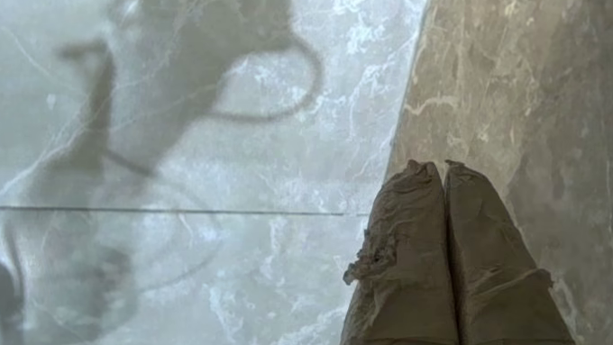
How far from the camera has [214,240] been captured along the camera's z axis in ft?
2.237

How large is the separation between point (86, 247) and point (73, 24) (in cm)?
22.8

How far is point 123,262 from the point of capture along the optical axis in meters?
0.661

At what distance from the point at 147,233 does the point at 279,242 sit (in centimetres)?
14.8

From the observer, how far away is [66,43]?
0.554m

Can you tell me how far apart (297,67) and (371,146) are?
0.132 m

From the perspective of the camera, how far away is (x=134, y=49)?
0.571 metres

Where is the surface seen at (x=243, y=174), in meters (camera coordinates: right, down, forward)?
(-0.065, 0.003, 0.655)

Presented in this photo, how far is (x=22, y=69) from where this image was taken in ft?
1.814

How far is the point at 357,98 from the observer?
2.136 feet

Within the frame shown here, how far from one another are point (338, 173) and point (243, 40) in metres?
0.186

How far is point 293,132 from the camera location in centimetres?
65.1

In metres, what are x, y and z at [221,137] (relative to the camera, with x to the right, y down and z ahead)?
(-0.085, -0.036, 0.630)

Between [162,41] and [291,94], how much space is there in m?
0.135

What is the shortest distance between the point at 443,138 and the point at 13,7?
39.4 centimetres

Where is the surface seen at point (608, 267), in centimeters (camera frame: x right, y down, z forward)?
(19.5, 6.1, 34.9)

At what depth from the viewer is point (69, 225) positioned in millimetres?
625

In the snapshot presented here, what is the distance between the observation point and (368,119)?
2.186ft
